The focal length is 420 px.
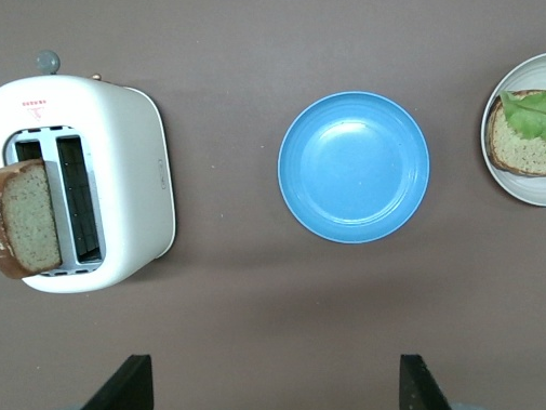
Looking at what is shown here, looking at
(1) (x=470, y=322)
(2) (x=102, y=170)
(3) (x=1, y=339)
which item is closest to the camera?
(2) (x=102, y=170)

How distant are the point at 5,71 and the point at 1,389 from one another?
0.465 metres

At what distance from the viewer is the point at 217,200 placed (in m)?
0.588

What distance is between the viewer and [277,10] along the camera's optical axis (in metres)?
0.544

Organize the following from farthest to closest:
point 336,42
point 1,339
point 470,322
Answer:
point 1,339 > point 470,322 > point 336,42

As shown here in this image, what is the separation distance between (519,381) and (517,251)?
0.198 metres

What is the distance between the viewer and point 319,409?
0.620 m

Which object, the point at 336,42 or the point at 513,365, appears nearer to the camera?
the point at 336,42

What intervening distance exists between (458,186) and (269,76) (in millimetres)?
297

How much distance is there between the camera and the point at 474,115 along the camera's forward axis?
1.782 ft

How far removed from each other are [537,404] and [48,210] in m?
0.702

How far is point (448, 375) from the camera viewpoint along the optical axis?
0.596m

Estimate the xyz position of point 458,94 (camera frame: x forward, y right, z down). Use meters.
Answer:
(0.541, 0.248, -0.148)

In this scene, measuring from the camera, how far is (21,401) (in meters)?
0.658

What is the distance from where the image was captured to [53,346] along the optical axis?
2.101ft

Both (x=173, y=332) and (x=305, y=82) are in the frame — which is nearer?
(x=305, y=82)

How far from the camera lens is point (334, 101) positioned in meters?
0.537

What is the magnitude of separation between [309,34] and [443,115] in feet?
0.684

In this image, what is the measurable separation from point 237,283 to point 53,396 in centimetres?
33.4

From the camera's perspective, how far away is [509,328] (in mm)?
579

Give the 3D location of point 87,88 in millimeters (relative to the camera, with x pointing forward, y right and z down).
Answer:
(426, -183, -115)

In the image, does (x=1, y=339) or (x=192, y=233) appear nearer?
(x=192, y=233)

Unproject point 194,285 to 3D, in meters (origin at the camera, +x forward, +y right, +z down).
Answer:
(0.609, -0.112, 0.114)
